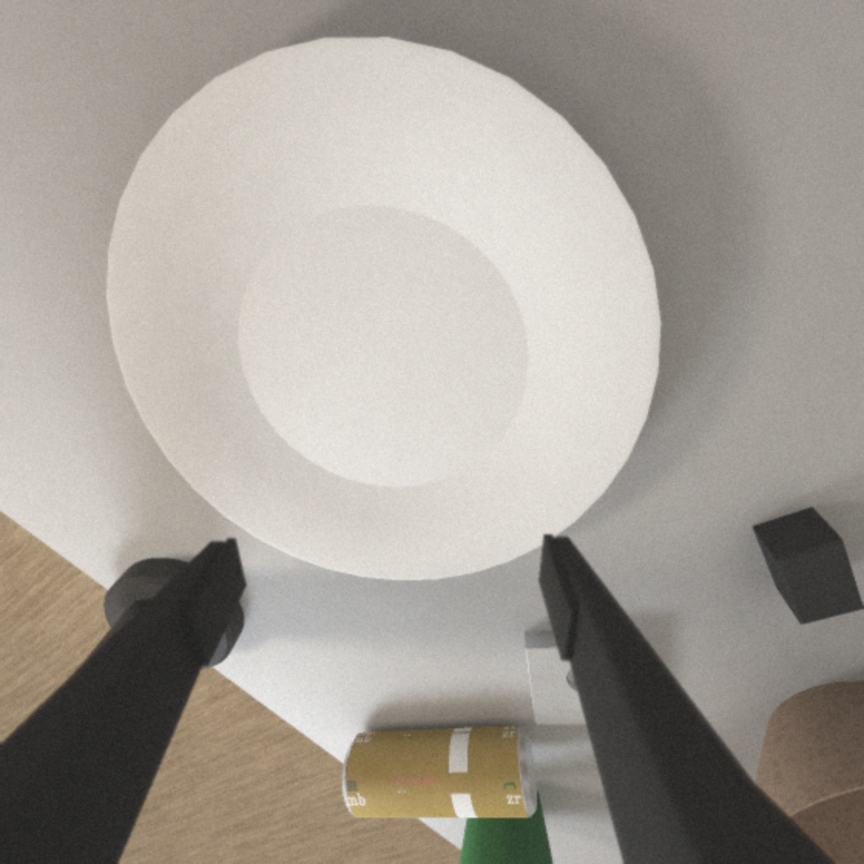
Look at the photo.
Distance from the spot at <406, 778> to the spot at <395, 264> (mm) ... 338
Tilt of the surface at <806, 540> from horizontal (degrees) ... 89
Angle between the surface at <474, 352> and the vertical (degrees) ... 90
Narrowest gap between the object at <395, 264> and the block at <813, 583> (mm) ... 89
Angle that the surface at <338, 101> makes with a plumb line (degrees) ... 69
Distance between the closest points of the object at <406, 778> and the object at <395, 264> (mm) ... 154
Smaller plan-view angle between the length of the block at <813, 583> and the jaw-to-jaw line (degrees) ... 60
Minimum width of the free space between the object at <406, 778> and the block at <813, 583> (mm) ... 191
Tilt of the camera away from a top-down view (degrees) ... 29
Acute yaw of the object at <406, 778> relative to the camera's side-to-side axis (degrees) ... 15
